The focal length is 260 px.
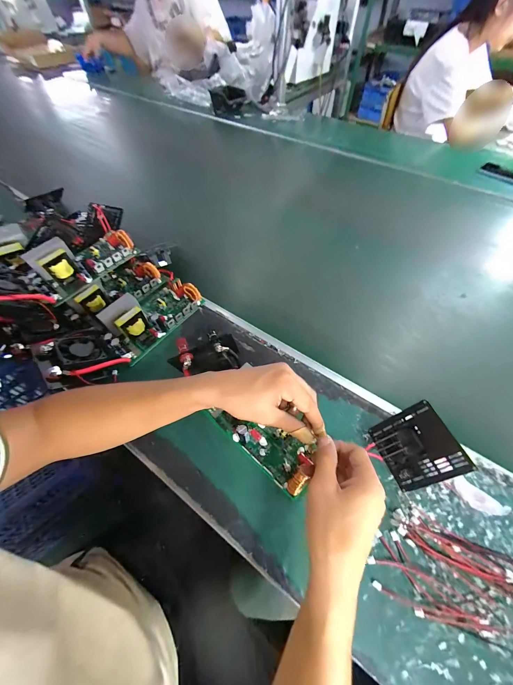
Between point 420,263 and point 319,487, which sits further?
point 420,263

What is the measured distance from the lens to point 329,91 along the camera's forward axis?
4.267 ft

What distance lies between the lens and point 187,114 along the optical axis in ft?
3.960

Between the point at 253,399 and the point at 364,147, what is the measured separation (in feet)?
3.931

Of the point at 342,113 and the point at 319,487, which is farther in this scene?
the point at 342,113

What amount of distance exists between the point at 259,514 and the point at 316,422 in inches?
6.38

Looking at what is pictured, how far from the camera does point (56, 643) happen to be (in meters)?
0.247

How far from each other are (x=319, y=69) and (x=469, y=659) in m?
1.828

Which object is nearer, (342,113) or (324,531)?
(324,531)

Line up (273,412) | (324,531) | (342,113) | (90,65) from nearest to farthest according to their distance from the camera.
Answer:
(324,531) < (273,412) < (90,65) < (342,113)

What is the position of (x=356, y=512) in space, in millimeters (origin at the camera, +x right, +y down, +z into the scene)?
(84, 144, 222)

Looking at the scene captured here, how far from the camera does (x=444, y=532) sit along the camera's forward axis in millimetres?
327

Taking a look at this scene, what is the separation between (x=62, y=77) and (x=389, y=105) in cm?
210.2

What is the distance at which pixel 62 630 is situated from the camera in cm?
25.7

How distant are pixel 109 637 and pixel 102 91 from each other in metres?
2.383

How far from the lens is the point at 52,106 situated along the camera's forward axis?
1.682 metres

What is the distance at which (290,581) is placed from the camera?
30.4 cm

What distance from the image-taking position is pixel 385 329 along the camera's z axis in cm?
146.2

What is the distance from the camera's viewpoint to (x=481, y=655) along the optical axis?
0.891ft

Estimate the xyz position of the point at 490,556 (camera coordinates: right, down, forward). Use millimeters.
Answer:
(277, 254, 312)

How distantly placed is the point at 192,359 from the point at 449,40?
1455 mm

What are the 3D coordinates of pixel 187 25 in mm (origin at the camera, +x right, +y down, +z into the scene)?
(-287, -1315, 1093)

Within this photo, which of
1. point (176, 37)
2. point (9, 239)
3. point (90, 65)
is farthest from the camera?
point (90, 65)
